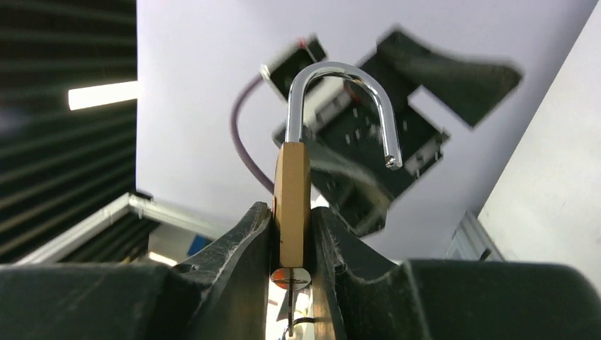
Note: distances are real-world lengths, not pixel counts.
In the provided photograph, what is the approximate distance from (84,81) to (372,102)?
236.6 cm

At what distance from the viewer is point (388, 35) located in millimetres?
244

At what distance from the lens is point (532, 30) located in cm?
59.5

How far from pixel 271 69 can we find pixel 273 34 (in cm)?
48.9

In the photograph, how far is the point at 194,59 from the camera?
75.3 cm

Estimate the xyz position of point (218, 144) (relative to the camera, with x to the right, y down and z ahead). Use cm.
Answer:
(-21.3, -6.8, 82.4)

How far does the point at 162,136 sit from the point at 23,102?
153.3 centimetres

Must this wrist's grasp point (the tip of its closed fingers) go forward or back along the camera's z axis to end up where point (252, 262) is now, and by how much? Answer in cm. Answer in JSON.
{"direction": "back", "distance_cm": 6.1}

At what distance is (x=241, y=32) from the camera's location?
0.708 meters

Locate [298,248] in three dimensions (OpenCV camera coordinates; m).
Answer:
(0.000, 0.028, 0.109)

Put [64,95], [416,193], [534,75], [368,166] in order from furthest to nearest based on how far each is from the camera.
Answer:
[64,95], [416,193], [534,75], [368,166]

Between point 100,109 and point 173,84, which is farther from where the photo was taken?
point 100,109

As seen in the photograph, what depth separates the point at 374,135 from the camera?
0.245 m

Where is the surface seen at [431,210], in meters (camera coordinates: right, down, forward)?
(0.340, 0.105, 0.783)

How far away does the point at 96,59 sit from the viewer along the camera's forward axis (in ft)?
6.737

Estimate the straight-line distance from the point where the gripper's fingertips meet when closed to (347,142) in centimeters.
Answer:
11.7

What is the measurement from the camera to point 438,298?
31mm

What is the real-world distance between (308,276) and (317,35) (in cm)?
66.0

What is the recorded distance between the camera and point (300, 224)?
0.112 m

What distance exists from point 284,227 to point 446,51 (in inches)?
26.48

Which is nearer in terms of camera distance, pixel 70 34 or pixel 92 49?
pixel 70 34

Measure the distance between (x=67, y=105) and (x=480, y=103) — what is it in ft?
8.059

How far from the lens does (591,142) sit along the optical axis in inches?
18.10

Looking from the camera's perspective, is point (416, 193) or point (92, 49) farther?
point (92, 49)

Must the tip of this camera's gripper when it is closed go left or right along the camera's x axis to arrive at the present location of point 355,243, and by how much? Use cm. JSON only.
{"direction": "right", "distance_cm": 2.0}

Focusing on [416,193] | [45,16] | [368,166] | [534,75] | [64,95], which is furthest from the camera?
[64,95]

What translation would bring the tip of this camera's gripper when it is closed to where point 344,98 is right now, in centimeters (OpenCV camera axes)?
(4.2, -7.9, 11.1)
